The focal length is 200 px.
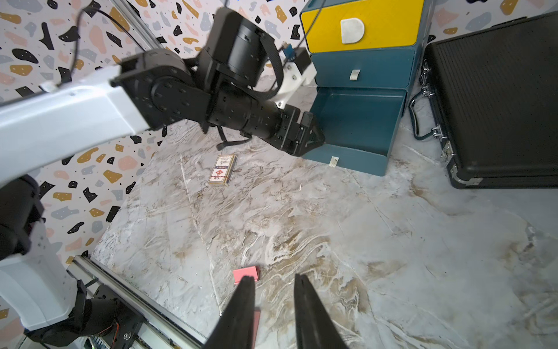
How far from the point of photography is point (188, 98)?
21.1 cm

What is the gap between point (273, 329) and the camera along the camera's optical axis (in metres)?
0.32

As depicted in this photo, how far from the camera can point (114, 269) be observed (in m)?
0.54

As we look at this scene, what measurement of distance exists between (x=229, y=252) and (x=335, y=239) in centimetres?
22.6

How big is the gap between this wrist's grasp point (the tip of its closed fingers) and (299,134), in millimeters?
235

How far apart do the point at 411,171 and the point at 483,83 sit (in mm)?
167

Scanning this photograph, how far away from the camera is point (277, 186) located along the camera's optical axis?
1.496 feet

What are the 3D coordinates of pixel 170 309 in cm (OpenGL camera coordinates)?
(-22.1, -26.9, -41.3)

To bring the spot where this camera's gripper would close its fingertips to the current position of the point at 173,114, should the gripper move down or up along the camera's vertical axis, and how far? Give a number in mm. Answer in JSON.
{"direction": "up", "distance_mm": 111}

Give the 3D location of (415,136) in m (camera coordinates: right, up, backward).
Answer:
(0.274, 0.066, -0.380)

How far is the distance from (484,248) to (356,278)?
0.581 ft

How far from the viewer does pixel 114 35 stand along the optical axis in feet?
2.19

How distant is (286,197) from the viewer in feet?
1.43

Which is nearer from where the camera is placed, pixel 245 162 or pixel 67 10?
pixel 245 162

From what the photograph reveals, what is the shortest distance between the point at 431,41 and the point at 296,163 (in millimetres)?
435

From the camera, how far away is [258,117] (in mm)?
273

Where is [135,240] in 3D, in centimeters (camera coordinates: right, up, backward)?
(-39.6, -17.9, -55.5)

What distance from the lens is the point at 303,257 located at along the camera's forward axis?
36.0cm

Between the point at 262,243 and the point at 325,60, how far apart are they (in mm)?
368

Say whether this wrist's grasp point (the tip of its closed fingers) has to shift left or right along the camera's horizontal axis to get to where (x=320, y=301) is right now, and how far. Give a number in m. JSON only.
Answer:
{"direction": "right", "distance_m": 0.017}

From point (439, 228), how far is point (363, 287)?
0.15 m

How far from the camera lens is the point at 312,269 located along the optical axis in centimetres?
34.5

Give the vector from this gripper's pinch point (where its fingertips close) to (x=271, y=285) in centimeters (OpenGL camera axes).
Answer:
(-0.7, -14.1, -26.3)

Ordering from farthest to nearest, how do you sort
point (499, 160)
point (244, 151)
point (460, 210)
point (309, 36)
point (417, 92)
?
point (244, 151), point (417, 92), point (309, 36), point (460, 210), point (499, 160)

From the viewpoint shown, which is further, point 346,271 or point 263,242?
point 263,242

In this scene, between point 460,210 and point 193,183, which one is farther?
point 193,183

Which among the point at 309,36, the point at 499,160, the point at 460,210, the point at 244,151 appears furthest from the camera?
the point at 244,151
